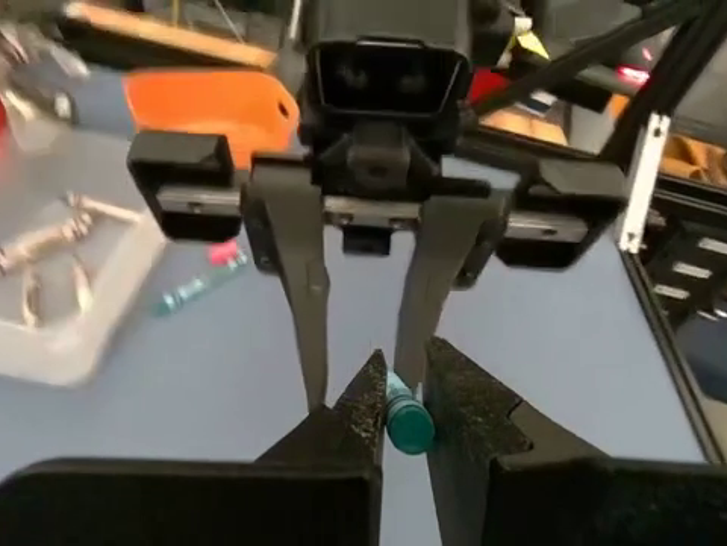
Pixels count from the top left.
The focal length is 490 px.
**Question:** I want to know how far the surface at <356, 428> is from the surface at <84, 147>. Measure in cm. Digits only.
**Answer:** 39.4

**Question:** Which of the surface at <356, 428> and the surface at <185, 49> is at the greater distance from the camera?
**Answer:** surface at <185, 49>

**Question:** Which object has the greater depth, the surface at <61, 106> or the surface at <152, 416>?
**Answer:** surface at <61, 106>

**Question:** From the camera's point of view, is the surface at <338, 423> more than 12 cm away? Return a boolean.
**Answer:** false

**Question:** Looking at this photo, what's the depth of the surface at <84, 147>? Measure in cm. Digits only.
**Answer:** 37.1

